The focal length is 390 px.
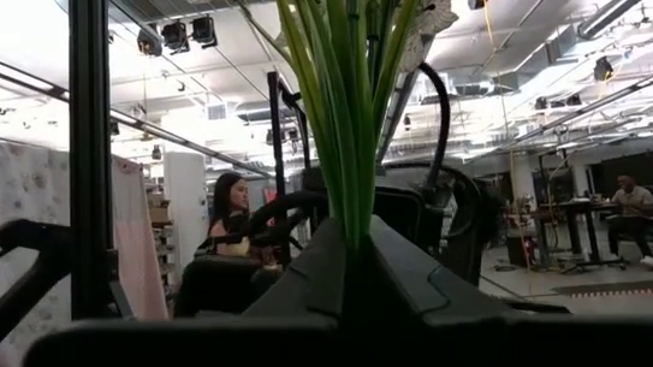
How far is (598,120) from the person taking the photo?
4.637m

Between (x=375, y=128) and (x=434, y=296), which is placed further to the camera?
(x=375, y=128)

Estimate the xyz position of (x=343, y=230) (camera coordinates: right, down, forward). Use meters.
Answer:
(0.004, 0.011, 0.096)

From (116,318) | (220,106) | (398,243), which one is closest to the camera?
(398,243)

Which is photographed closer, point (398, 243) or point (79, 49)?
point (398, 243)

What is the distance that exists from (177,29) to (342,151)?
3.226m

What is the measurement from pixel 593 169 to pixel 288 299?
5.858 meters

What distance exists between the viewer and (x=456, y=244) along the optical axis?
45.4 centimetres

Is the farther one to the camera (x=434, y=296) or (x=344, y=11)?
(x=344, y=11)

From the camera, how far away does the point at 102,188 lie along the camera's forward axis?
44.9 cm

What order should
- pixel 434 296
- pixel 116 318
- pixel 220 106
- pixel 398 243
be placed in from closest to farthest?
1. pixel 434 296
2. pixel 398 243
3. pixel 116 318
4. pixel 220 106

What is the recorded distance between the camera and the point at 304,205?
29.0cm

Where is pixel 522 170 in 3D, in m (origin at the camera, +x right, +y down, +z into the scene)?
(2.381, -0.166, 4.832)

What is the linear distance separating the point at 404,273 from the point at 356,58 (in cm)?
5.5

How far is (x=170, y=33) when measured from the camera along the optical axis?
2.879 m

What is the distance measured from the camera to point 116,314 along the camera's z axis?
0.433m

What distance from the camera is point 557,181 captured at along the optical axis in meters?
4.838

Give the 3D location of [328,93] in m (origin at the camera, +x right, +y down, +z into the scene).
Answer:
(0.001, -0.023, 0.099)

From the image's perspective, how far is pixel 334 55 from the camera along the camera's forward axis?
97mm

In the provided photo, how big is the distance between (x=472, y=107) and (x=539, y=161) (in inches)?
45.83

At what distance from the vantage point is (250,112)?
430.4cm
